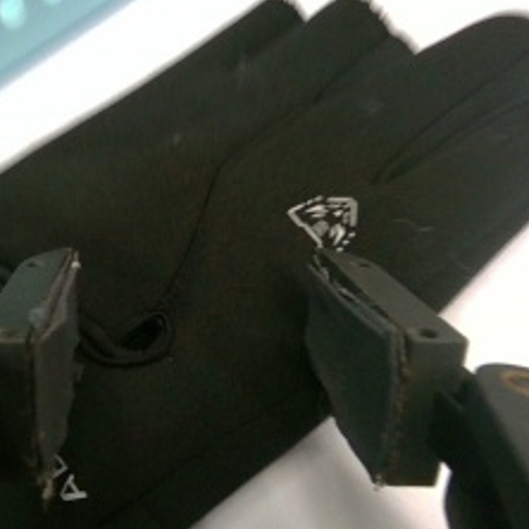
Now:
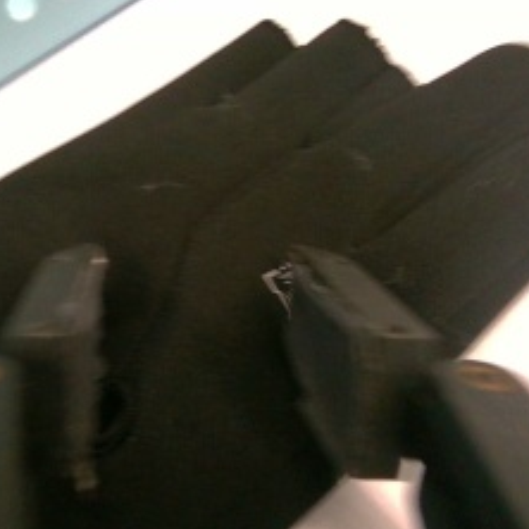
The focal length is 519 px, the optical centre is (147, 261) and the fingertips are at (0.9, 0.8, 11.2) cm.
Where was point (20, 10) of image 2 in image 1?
[10, 12]
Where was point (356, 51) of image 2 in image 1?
[359, 21]
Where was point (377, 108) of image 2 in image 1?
[383, 68]
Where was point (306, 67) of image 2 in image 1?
[313, 34]
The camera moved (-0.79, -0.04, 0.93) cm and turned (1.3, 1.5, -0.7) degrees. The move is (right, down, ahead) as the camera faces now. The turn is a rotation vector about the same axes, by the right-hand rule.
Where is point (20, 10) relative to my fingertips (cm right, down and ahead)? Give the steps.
Same point in image 1: (10, 12)
Lens distortion: small
With the camera's turn undone = (10, 12) rotated by (-1.3, -1.5, 0.7) degrees = (0, 23)
Parallax in x = 0 − 20 = -20 px
Pixels from centre = 0 − 147 = -147 px
Depth = (focal length × move right − pixels from centre × move ahead) ÷ parallax = (519 × (-0.79) − (-147) × 0.93) ÷ (-20) = (-410.01 − (-136.71)) ÷ (-20) = -273.3 ÷ (-20) = 13.7 cm
Right of the camera = (x − centre x) × depth ÷ focal length = (20 − 147) × 13.7 ÷ 519 = -3.4 cm
Down from the camera = (y − centre y) × depth ÷ focal length = (10 − 261) × 13.7 ÷ 519 = -6.6 cm
From the fingertips = (right, down, depth) − fingertips = (-3.4, -6.6, 13.7) − (0.9, 0.8, 11.2) = (-4.3, -7.4, 2.5) cm
Between the fingers? no
